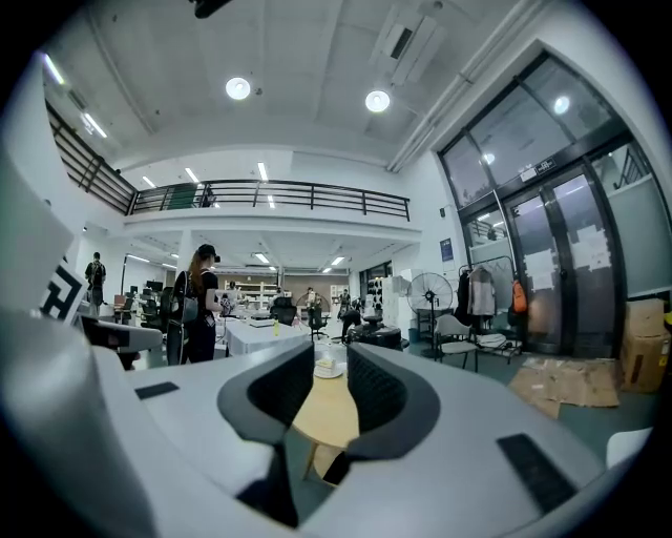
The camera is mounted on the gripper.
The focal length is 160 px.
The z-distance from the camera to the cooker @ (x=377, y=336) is 2 feet.
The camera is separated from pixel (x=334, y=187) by 12 feet.
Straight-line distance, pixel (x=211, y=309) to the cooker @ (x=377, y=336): 5 feet.
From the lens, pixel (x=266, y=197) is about 11 feet away.
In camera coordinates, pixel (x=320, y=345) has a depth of 13 feet.
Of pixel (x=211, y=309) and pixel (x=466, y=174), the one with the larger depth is pixel (x=466, y=174).
